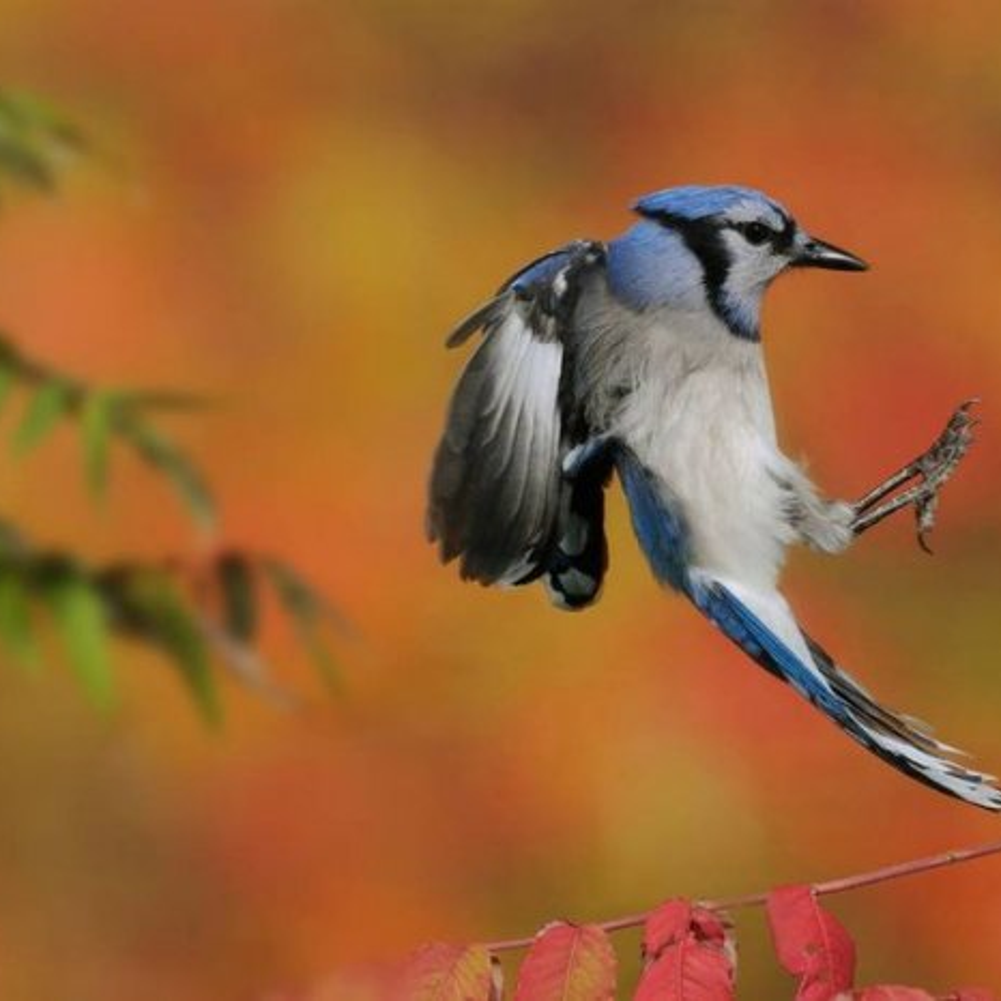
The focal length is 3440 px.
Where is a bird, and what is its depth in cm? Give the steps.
Location: (669, 443)
Edges: (531, 263), (987, 808)
Span in the image = √((987 − 531)² + (808 − 263)²) = 711 px
Physical span ≈ 24.8 cm
Distance from the camera = focal length × physical span ÷ span in the image = 3440 × 24.8 ÷ 711 = 120.0 cm
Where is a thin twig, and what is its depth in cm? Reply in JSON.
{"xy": [924, 866], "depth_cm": 111.3}
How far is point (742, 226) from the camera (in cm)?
123.7
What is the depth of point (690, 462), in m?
1.198
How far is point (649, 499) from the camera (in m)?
1.208
